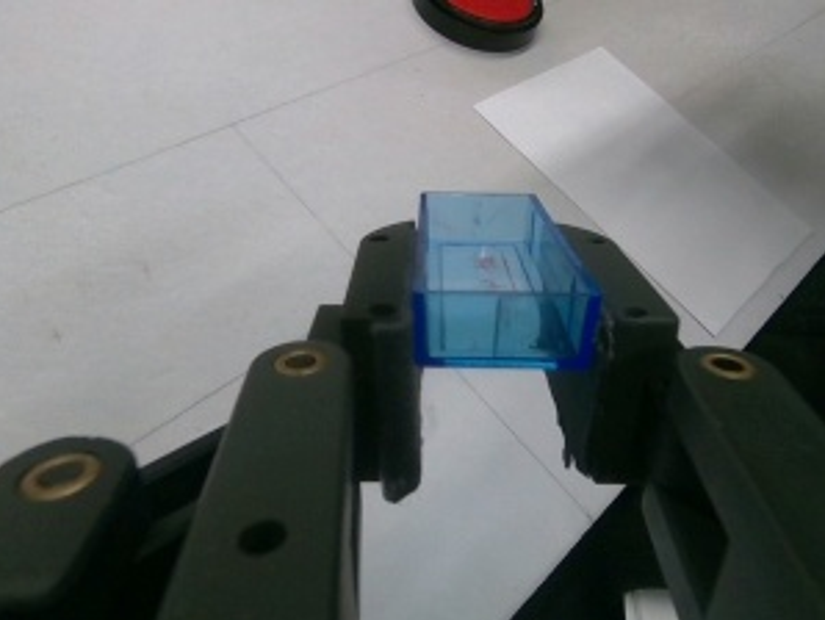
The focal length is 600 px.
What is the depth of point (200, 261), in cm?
20.3
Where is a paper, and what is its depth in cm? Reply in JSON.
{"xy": [696, 220], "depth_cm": 28.1}
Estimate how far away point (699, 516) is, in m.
0.081
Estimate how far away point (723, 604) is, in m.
0.065
